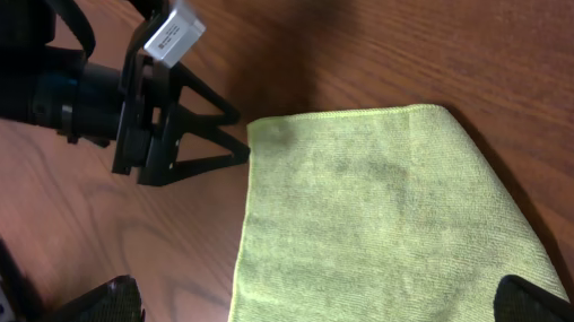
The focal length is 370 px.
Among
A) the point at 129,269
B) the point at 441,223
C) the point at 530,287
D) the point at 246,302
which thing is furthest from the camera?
the point at 129,269

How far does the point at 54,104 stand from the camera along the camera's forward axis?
26.1cm

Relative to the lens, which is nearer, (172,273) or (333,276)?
(333,276)

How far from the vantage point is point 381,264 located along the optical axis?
277 millimetres

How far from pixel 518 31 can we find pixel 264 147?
23.2 centimetres

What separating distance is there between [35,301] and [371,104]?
0.511 metres

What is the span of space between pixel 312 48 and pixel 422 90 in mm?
121

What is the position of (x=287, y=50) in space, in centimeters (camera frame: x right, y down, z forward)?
(0.2, -11.2, 37.6)

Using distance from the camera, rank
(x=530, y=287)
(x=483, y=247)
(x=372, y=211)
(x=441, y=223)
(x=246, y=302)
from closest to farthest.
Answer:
(x=530, y=287) < (x=483, y=247) < (x=441, y=223) < (x=372, y=211) < (x=246, y=302)

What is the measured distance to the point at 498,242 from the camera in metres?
0.236

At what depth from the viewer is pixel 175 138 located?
272 mm

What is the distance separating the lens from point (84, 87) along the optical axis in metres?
0.266

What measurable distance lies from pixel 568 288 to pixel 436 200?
0.097m

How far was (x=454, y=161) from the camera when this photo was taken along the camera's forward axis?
265mm

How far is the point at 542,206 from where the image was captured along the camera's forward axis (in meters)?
0.230

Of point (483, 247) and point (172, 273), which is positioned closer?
point (483, 247)

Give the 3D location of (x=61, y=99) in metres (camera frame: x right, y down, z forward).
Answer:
(-0.153, -0.042, 0.261)

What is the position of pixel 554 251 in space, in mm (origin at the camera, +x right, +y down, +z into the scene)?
(172, 58, 222)

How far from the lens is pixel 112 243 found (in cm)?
45.0

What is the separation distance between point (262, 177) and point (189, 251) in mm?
114

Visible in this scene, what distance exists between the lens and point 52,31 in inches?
10.00

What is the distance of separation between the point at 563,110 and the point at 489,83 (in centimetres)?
5.2

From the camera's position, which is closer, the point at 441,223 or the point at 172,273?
the point at 441,223
